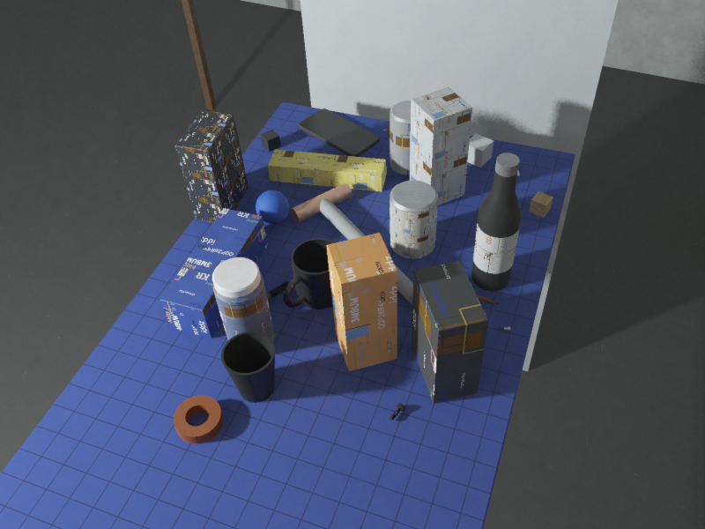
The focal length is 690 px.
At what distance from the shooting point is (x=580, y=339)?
6.957 ft

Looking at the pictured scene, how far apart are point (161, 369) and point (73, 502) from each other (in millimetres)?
210

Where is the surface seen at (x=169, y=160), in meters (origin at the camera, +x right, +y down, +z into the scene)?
(-0.751, -0.425, 2.829)

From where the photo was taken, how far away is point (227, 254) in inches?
41.36

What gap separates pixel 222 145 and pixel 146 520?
22.85 inches

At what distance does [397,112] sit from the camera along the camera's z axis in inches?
46.80

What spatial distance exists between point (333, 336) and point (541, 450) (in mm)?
1089

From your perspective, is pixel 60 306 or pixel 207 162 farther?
pixel 60 306

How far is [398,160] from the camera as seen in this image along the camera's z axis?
4.062 ft

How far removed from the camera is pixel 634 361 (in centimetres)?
205.6

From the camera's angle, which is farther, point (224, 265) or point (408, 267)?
point (408, 267)

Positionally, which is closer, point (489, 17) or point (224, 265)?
point (224, 265)

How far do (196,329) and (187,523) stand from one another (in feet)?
0.94

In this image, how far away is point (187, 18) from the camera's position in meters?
2.75

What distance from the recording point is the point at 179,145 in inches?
42.84

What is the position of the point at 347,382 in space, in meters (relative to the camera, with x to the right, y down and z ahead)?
(-0.007, 0.164, 0.961)

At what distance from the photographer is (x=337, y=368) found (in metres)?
0.98
